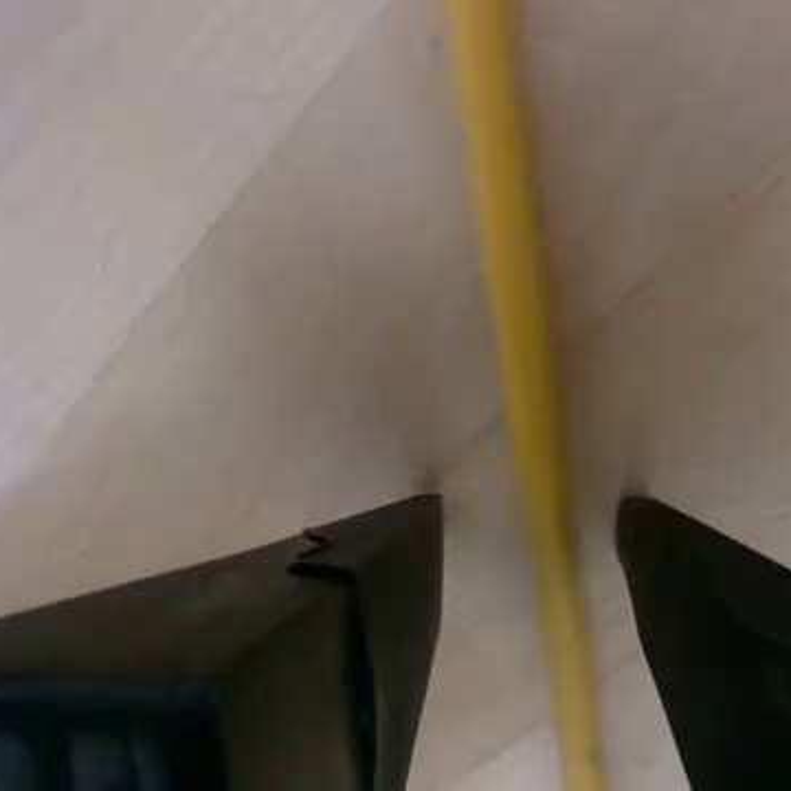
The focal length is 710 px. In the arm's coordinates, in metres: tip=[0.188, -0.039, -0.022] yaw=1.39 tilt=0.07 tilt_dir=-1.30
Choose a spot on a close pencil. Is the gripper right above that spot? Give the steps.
Close pencil: at (515, 396)
Where the gripper would land: (516, 527)
Error right in the picture ≈ -0.001 m
Error up in the picture ≈ 0.023 m
Picture right, in the arm's axes = (cos(yaw), sin(yaw)) = (cos(1.39), sin(1.39)) = (0.180, 0.984)
Picture up, in the arm's axes = (-sin(yaw), cos(yaw)) = (-0.984, 0.180)
Move = error right * picture right + error up * picture up = -0.001 * (0.180, 0.984) + 0.023 * (-0.984, 0.180) = (-0.023, 0.003) m
Goal = tip + move = (0.188, -0.039) + (-0.023, 0.003) = (0.165, -0.036) m
Distance to move = sqrt((-0.023)^2 + 0.003^2) = 0.023 m
Lined up (within 0.02 m)? 0.023 >= 0.02, so no
